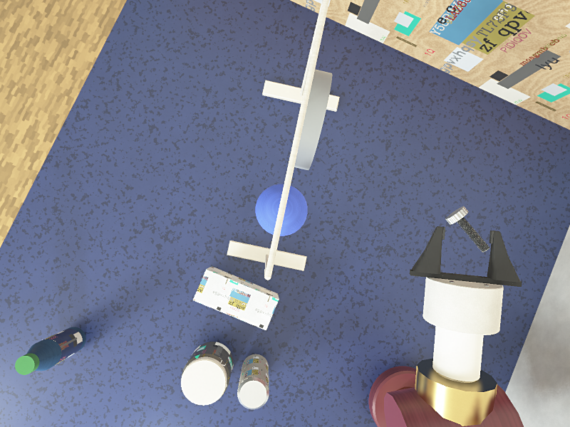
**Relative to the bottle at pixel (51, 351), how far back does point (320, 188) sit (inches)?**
6.0 inches

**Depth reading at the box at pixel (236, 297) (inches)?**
27.5 inches

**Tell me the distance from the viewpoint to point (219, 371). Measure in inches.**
25.9 inches

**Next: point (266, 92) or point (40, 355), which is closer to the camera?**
point (40, 355)

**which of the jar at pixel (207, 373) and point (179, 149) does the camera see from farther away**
point (179, 149)

